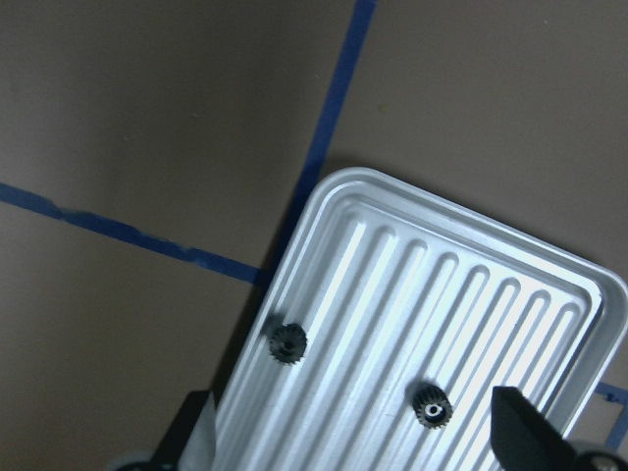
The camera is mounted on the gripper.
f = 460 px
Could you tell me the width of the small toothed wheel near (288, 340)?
About 0.020 meters.

